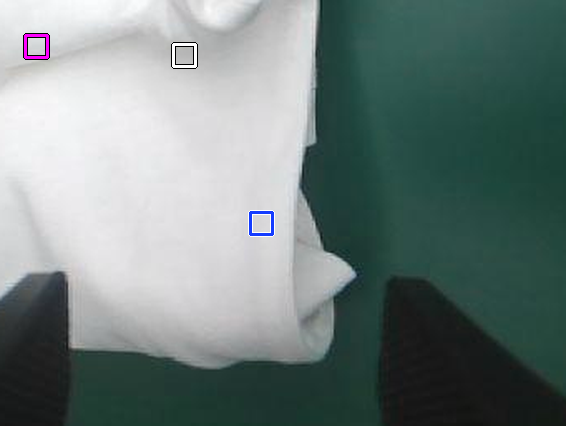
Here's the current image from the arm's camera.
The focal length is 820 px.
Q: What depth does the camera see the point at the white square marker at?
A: around 21.6 cm
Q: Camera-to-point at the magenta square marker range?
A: around 21.6 cm
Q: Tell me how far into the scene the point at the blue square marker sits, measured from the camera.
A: around 20.2 cm
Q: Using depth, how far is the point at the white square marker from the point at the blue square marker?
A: around 5.1 cm
